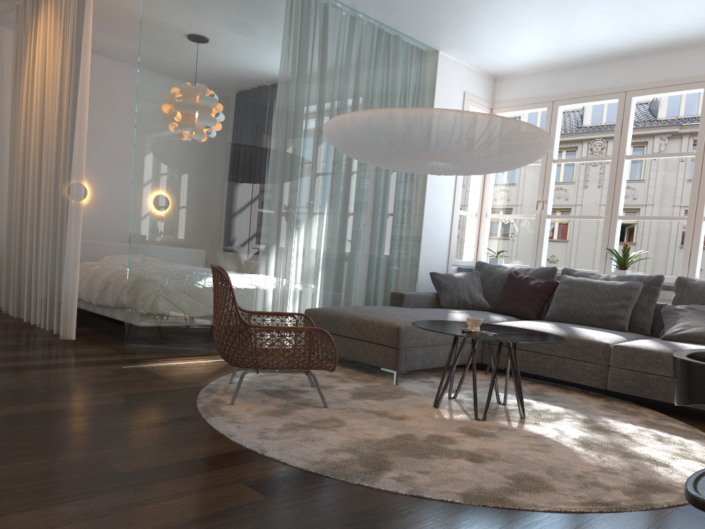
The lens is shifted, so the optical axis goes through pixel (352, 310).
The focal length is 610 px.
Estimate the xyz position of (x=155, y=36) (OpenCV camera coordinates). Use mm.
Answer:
(-1219, -1693, 3761)

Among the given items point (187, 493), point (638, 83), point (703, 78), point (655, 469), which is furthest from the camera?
point (638, 83)

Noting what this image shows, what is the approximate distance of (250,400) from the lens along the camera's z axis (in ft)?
10.7

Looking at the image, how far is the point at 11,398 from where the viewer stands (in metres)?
2.96

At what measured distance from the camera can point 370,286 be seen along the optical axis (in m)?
5.39

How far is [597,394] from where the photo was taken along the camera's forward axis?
4.26m

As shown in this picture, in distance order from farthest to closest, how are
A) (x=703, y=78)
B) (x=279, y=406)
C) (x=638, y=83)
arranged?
(x=638, y=83) > (x=703, y=78) > (x=279, y=406)

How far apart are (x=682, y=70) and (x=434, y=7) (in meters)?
2.17

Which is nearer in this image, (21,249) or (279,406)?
(279,406)

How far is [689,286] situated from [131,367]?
13.0 ft

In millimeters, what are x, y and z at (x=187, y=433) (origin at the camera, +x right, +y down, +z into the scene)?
(-716, 535, 2644)

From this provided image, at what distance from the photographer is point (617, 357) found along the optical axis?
3931mm

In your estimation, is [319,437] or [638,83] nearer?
[319,437]

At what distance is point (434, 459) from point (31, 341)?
11.0 ft

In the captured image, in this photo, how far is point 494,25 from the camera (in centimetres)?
496

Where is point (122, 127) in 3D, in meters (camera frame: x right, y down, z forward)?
(-2.63, -2.09, 6.97)

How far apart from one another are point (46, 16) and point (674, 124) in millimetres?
61420

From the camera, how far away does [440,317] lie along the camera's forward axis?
14.7ft

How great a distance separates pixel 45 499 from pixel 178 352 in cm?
229

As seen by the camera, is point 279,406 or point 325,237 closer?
point 279,406

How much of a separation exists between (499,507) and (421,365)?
2080 millimetres

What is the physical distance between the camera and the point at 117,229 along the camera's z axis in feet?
23.2

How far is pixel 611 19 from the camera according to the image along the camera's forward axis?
15.3 feet
